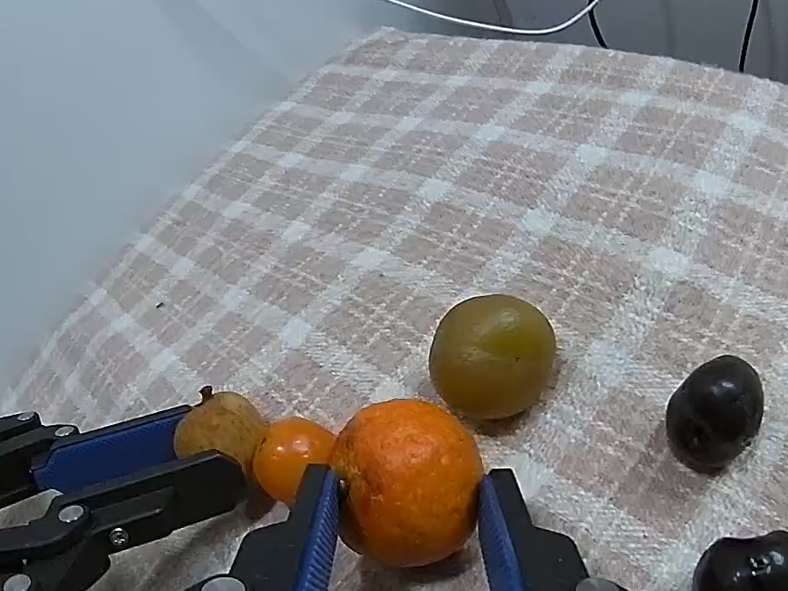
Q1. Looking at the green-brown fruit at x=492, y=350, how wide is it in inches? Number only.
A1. 1.3

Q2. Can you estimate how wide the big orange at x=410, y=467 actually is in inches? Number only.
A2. 1.2

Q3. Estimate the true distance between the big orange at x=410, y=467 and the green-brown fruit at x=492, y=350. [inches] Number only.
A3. 1.6

